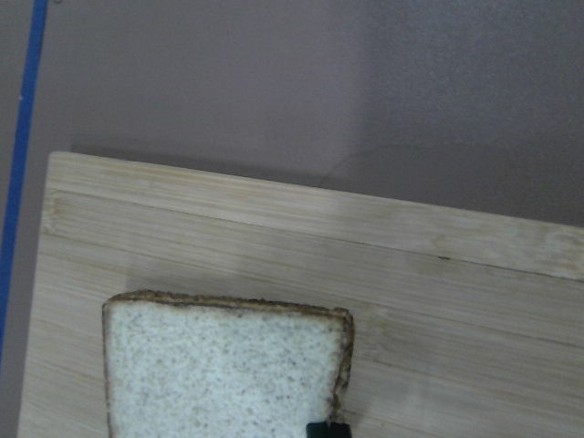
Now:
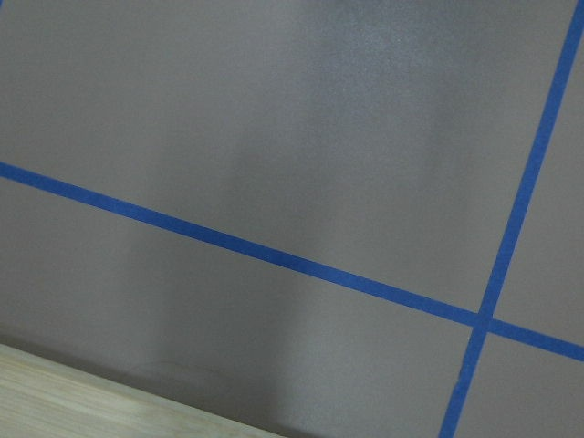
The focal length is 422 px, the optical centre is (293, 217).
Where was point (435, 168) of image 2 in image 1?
out of view
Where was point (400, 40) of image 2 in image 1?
out of view
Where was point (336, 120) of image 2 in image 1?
out of view
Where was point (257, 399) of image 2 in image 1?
[566, 178]
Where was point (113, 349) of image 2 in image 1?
[302, 142]
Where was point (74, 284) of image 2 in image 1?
[232, 57]
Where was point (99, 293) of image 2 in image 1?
[270, 61]
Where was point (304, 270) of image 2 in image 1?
out of view
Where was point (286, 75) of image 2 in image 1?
out of view
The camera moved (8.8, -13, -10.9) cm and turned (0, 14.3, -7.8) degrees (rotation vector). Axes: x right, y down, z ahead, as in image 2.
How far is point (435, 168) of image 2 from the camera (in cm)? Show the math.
Match in image 1: out of view, so can't triangulate
Depth ≈ 29.2 cm
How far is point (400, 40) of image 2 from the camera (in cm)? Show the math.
Match in image 1: out of view, so can't triangulate
Depth ≈ 29.4 cm
